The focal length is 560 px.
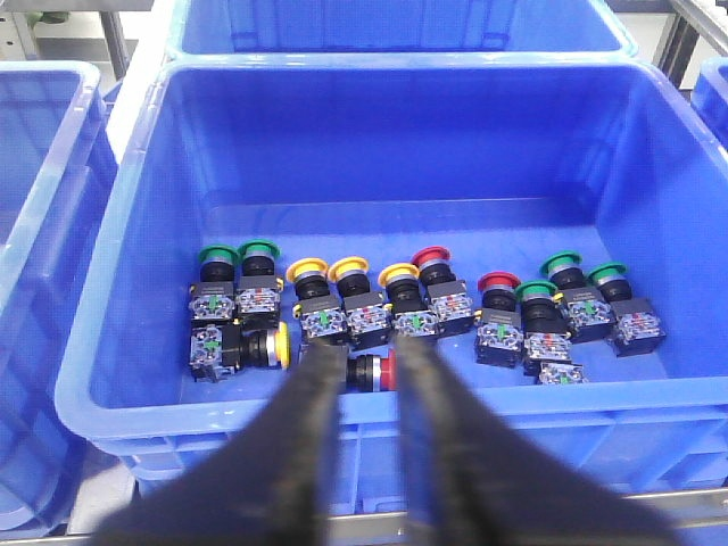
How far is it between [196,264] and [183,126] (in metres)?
0.121

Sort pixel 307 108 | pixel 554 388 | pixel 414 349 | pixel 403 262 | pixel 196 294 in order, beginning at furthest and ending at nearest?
pixel 403 262
pixel 307 108
pixel 196 294
pixel 554 388
pixel 414 349

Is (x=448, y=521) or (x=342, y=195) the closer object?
(x=448, y=521)

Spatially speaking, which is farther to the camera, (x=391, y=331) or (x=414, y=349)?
(x=391, y=331)

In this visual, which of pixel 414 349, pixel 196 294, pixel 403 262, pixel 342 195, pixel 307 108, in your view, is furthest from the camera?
pixel 342 195

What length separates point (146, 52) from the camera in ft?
2.355

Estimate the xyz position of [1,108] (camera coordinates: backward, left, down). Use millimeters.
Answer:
(-472, 305, -117)

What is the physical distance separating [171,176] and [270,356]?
0.162 m

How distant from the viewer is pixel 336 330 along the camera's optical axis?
1.471ft

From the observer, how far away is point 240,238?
548mm

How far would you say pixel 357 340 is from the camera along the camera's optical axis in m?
0.458

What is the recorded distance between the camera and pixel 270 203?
1.892ft

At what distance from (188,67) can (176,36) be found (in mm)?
59

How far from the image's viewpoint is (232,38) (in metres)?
0.775

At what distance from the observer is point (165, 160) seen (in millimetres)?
430

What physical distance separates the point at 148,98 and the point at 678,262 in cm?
43.3

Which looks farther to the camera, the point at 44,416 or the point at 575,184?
the point at 575,184

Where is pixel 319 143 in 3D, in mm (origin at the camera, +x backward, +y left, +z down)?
(-526, 43, -98)

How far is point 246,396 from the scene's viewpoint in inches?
17.10

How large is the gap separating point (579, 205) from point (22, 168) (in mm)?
547

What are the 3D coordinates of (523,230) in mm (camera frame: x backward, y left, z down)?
(-571, -162, -18)

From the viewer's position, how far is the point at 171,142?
1.467 ft

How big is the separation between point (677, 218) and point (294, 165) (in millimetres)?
336
